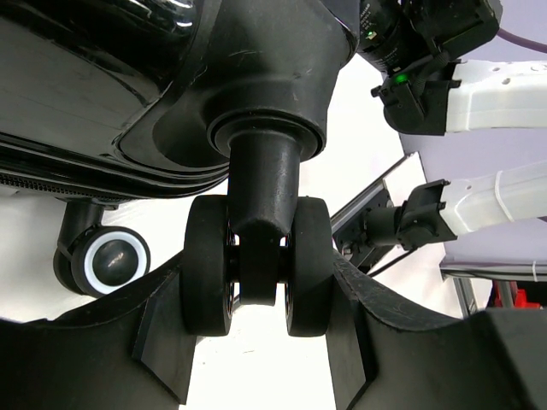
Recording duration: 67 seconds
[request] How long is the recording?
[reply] 67 seconds
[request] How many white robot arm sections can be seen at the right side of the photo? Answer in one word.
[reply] Two
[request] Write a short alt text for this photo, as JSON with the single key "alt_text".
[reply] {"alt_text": "Wrist camera view of a gripper at a caster wheel on a shiny black case, with white and black robot arms at the right"}
[request] How far is the point at (435, 295) located from the twin caster wheel near (209, 265)? Reply in plain English.
[reply] The distance of the point at (435, 295) from the twin caster wheel near (209, 265) is about 78.1 cm.
[request] Camera-to-twin caster wheel near (209, 265) range? Reply in plain English.
[reply] Along the camera's viewing axis, the twin caster wheel near (209, 265) is 10.9 cm out.
[request] Who is nearer to the camera, the point at (389, 377) or the point at (349, 279)? Reply in plain English.
[reply] From the camera's viewpoint, the closer of the point at (389, 377) and the point at (349, 279) is the point at (389, 377).
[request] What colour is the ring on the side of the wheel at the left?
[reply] White
